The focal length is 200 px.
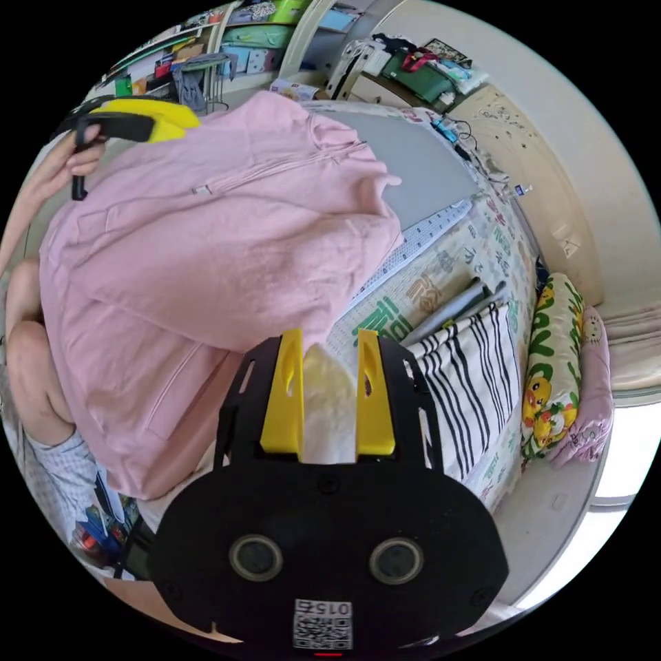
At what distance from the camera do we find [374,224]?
1.260 ft

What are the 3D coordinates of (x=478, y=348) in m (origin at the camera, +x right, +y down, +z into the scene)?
(0.360, 0.028, 0.409)

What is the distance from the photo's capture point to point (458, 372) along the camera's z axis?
38.8 centimetres

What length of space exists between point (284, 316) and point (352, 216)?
0.858 ft

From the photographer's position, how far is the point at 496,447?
0.402 meters

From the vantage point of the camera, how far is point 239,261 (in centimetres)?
28.5

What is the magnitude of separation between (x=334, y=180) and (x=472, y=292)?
45.6 cm

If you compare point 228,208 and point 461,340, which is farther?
point 461,340

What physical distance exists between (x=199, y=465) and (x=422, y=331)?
46.6 cm

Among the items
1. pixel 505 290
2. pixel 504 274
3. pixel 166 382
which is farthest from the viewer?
pixel 504 274

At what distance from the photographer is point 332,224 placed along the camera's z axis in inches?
13.87

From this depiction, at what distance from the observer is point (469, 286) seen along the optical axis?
50.5 cm

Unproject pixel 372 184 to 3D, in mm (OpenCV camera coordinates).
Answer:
(90, -363, 379)

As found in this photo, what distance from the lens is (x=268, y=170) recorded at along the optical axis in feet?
1.011

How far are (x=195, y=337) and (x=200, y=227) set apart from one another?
18.7 cm

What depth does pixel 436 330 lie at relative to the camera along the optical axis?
409 mm

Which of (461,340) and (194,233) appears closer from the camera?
(194,233)

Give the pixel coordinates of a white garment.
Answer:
[330, 414]
